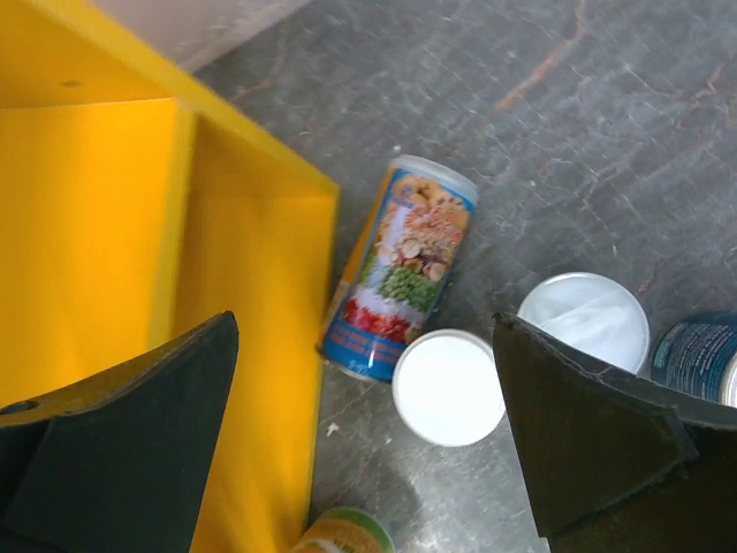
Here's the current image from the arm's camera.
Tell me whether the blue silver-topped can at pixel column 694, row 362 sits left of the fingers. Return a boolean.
false

